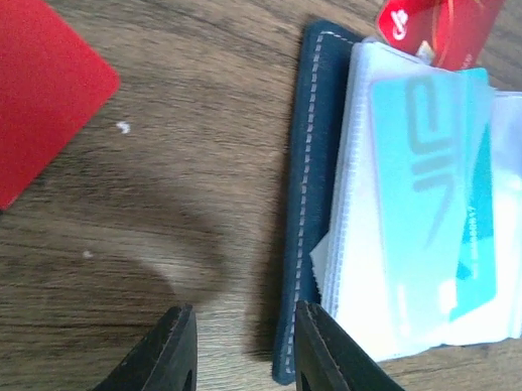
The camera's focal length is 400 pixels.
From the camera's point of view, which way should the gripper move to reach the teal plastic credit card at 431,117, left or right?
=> right
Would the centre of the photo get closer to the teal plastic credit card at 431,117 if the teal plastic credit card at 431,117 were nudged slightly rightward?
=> no
